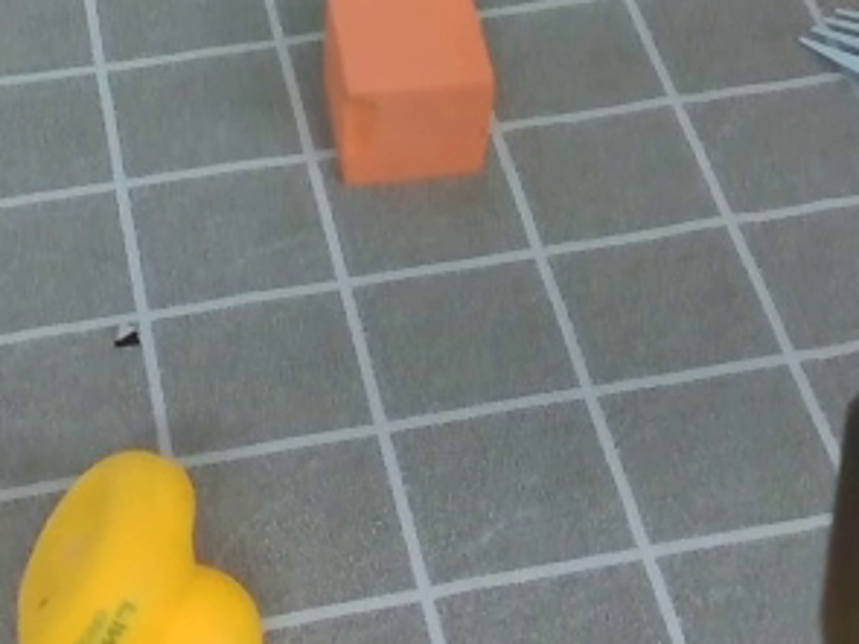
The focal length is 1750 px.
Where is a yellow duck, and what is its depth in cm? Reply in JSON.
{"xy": [129, 584], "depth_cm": 33.7}
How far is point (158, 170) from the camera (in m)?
0.454
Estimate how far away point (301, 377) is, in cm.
41.3
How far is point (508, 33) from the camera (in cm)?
48.6
